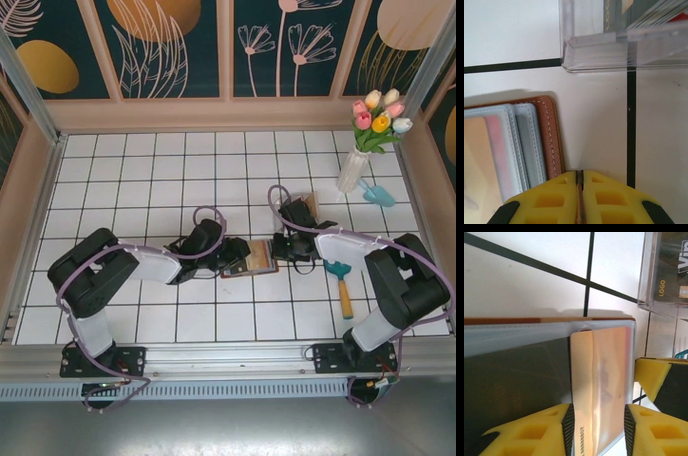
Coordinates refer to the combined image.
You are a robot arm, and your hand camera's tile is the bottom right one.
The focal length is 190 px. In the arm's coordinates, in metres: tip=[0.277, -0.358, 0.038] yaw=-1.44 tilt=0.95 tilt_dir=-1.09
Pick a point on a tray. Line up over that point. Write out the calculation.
Tray: pixel (649, 278)
Spot straight below the gripper: (576, 403)
Error right in the image ~ 0.106 m
Error up in the image ~ 0.081 m
Image right, in the arm's axes = (cos(yaw), sin(yaw)) = (cos(-1.44), sin(-1.44)) = (0.130, -0.991)
Image up, in the arm's axes = (-sin(yaw), cos(yaw)) = (0.991, 0.130)
Move = error right * image right + error up * image up = 0.106 * (0.130, -0.991) + 0.081 * (0.991, 0.130) = (0.094, -0.095) m
Goal = tip + move = (0.277, -0.358) + (0.094, -0.095) = (0.371, -0.453) m
Length of the move = sqrt(0.094**2 + (-0.095)**2) = 0.134 m
Lined up before moving (within 0.02 m)? 0.134 >= 0.02, so no
